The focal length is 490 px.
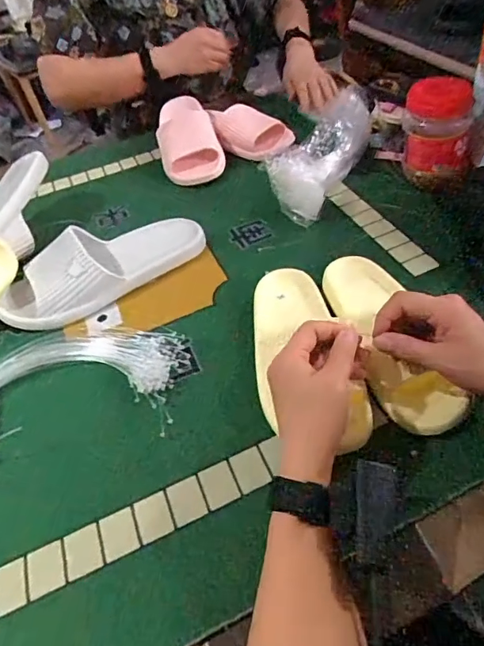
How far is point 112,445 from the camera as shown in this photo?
1.649 feet

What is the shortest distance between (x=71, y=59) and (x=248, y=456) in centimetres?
82.5

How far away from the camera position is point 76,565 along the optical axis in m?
0.43

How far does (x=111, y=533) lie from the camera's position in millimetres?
446

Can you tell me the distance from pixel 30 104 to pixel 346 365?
256.9 centimetres

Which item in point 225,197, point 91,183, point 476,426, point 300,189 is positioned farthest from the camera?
point 91,183

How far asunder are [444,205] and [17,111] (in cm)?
252.0

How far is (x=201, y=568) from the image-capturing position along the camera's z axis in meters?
0.41

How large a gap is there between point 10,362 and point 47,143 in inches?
90.02

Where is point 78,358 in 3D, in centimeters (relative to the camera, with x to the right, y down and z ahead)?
(-18.5, 3.9, 57.6)

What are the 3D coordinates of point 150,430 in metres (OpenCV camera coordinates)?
(-0.090, 0.106, 0.504)

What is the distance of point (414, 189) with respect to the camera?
2.234ft

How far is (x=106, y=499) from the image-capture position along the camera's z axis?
0.47 metres

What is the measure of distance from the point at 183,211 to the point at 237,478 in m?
0.45

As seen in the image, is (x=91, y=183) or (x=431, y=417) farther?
(x=91, y=183)

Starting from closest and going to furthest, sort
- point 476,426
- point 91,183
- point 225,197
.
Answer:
point 476,426 < point 225,197 < point 91,183

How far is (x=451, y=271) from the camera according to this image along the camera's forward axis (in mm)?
589

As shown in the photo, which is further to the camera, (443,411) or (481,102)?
(481,102)

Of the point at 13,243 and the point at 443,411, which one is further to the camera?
the point at 13,243

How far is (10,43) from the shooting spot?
2.35 meters

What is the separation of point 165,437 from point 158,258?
27.3 centimetres

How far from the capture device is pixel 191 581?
0.41 m

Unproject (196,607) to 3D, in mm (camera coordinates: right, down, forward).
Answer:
(-33, 216, 395)
